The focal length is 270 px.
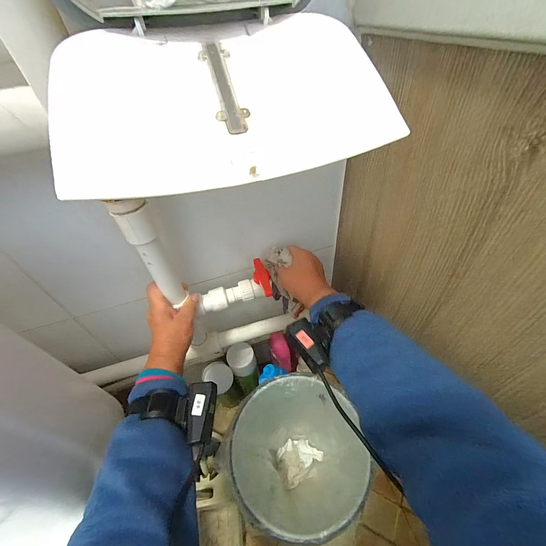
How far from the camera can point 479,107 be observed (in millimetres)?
215

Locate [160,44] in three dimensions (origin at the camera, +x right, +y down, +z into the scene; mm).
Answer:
(-80, -163, 190)

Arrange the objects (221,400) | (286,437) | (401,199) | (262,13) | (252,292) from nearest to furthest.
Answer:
1. (262,13)
2. (401,199)
3. (252,292)
4. (286,437)
5. (221,400)

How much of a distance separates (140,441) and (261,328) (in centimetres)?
32.0

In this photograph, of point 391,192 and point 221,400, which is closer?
point 391,192

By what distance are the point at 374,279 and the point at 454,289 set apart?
6.35 inches

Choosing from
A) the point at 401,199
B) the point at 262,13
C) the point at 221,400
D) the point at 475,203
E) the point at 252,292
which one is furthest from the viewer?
the point at 221,400

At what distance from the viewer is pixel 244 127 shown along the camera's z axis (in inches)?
7.05

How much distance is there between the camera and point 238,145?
0.573ft

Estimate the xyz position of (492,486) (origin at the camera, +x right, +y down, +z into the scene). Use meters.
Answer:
(0.152, 0.148, 0.185)

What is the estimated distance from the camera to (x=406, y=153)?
0.30 meters

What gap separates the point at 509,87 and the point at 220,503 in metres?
0.73

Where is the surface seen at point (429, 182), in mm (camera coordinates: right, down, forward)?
(166, -96, 284)

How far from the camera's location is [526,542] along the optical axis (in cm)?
16.2

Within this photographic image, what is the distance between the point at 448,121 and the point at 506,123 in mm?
53

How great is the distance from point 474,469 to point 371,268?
29.5 cm

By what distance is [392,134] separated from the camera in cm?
17.2

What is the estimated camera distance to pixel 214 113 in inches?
7.03

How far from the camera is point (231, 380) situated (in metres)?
0.59

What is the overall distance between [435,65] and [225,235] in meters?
0.35

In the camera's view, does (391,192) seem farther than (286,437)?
No

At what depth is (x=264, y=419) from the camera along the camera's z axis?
0.53 metres

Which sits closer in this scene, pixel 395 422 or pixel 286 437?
pixel 395 422
